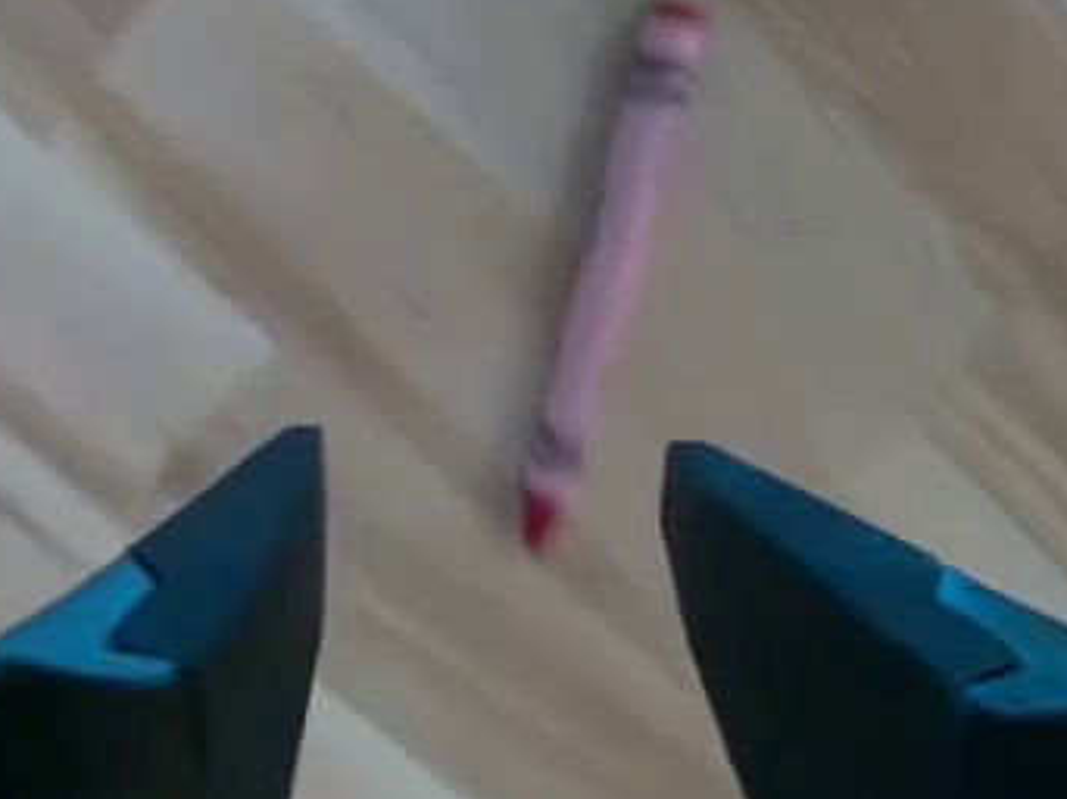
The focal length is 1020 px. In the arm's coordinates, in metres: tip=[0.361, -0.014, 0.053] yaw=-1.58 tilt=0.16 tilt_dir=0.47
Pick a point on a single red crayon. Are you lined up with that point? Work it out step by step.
Single red crayon: pixel (609, 273)
Spot straight below the gripper: (519, 337)
Gap right in the image ≈ 0.014 m
Gap up in the image ≈ 0.010 m
Image right, in the arm's axes = (cos(yaw), sin(yaw)) = (cos(-1.58), sin(-1.58)) = (-0.009, -1.000)
Image up, in the arm's axes = (-sin(yaw), cos(yaw)) = (1.000, -0.009)
Move = gap right × image right + gap up × image up = 0.014 × (-0.009, -1.000) + 0.010 × (1.000, -0.009) = (0.010, -0.014) m
Goal = tip + move = (0.361, -0.014) + (0.010, -0.014) = (0.371, -0.028) m
Distance to move = √(0.010² + (-0.014)²) = 0.017 m
Lined up (within 0.02 m)? 0.017 < 0.02, so yes
